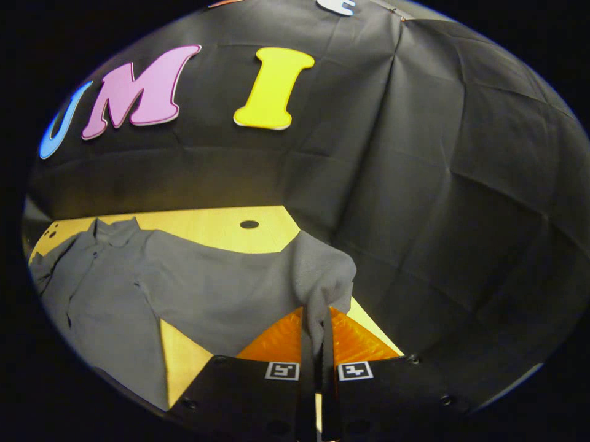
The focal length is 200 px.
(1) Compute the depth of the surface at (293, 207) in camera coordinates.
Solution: 68.6 centimetres.
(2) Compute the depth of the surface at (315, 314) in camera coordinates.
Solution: 12.1 centimetres.
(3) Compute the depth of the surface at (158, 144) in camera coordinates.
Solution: 40.8 centimetres.
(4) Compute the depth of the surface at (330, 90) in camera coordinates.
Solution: 44.8 centimetres.
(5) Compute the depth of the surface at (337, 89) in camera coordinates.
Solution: 44.8 centimetres.
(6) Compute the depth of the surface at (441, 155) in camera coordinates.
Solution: 38.3 centimetres.
